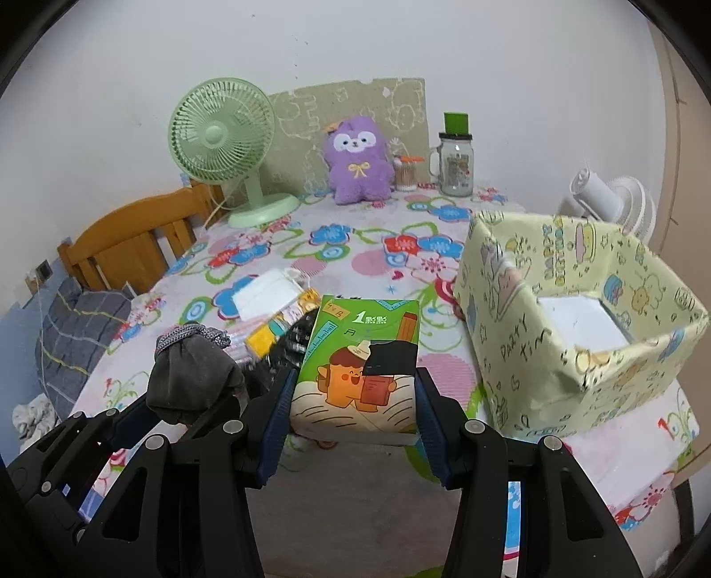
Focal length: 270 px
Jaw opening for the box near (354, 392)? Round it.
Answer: 5 centimeters.
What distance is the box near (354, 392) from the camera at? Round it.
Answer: 10 centimeters.
